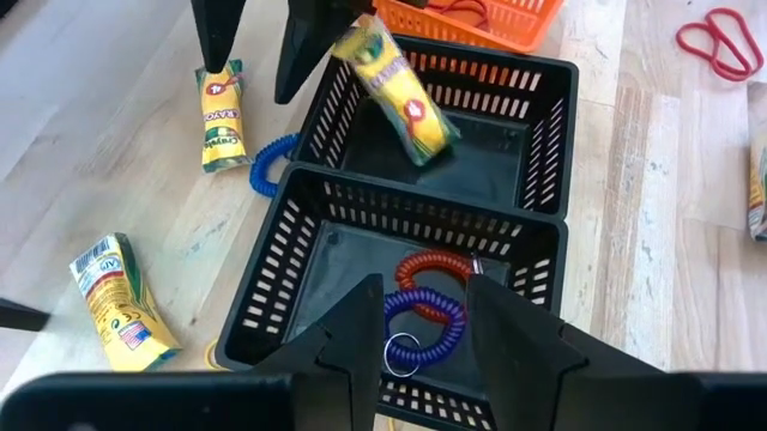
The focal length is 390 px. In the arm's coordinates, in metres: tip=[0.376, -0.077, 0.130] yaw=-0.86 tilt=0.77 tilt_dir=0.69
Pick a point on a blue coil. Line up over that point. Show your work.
Blue coil: pixel (281, 147)
Where the gripper would land: (400, 342)
Gap right in the image ≈ -0.085 m
Gap up in the image ≈ 0.135 m
Image right, in the arm's axes = (cos(yaw), sin(yaw)) = (cos(-0.86), sin(-0.86)) = (0.652, -0.758)
Image up, in the arm's axes = (-sin(yaw), cos(yaw)) = (0.758, 0.652)
Move = gap right × image right + gap up × image up = -0.085 × (0.652, -0.758) + 0.135 × (0.758, 0.652) = (0.047, 0.152) m
Target = tip + move = (0.376, -0.077) + (0.047, 0.152) = (0.423, 0.075) m
Distance to move = √(0.047² + 0.152²) = 0.159 m
Lined up before the move (within 0.02 m)? 0.159 ≥ 0.02, so no
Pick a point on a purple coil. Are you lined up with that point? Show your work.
Purple coil: pixel (405, 357)
Where the gripper would land: (400, 342)
Gap right in the image ≈ 0.003 m
Gap up in the image ≈ -0.009 m
Image right, in the arm's axes = (cos(yaw), sin(yaw)) = (cos(-0.86), sin(-0.86)) = (0.652, -0.758)
Image up, in the arm's axes = (-sin(yaw), cos(yaw)) = (0.758, 0.652)
Move = gap right × image right + gap up × image up = 0.003 × (0.652, -0.758) + (-0.009) × (0.758, 0.652) = (-0.005, -0.008) m
Target = tip + move = (0.376, -0.077) + (-0.005, -0.008) = (0.371, -0.085) m
Distance to move = √((-0.005)² + (-0.008)²) = 0.009 m
Lined up (within 0.02 m)? 0.009 < 0.02, so yes
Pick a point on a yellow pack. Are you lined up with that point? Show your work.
Yellow pack: pixel (139, 343)
Where the gripper would land: (400, 342)
Gap right in the image ≈ -0.144 m
Gap up in the image ≈ -0.003 m
Image right, in the arm's axes = (cos(yaw), sin(yaw)) = (cos(-0.86), sin(-0.86)) = (0.652, -0.758)
Image up, in the arm's axes = (-sin(yaw), cos(yaw)) = (0.758, 0.652)
Move = gap right × image right + gap up × image up = -0.144 × (0.652, -0.758) + (-0.003) × (0.758, 0.652) = (-0.096, 0.107) m
Target = tip + move = (0.376, -0.077) + (-0.096, 0.107) = (0.280, 0.030) m
Distance to move = √((-0.096)² + 0.107²) = 0.144 m
Lined up (within 0.02 m)? 0.144 ≥ 0.02, so no
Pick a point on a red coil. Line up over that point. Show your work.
Red coil: pixel (429, 259)
Where the gripper would land: (400, 342)
Gap right in the image ≈ 0.018 m
Gap up in the image ≈ 0.048 m
Image right, in the arm's axes = (cos(yaw), sin(yaw)) = (cos(-0.86), sin(-0.86)) = (0.652, -0.758)
Image up, in the arm's axes = (-sin(yaw), cos(yaw)) = (0.758, 0.652)
Move = gap right × image right + gap up × image up = 0.018 × (0.652, -0.758) + 0.048 × (0.758, 0.652) = (0.048, 0.018) m
Target = tip + move = (0.376, -0.077) + (0.048, 0.018) = (0.424, -0.059) m
Distance to move = √(0.048² + 0.018²) = 0.051 m
Lined up before the move (within 0.02 m)? 0.051 ≥ 0.02, so no
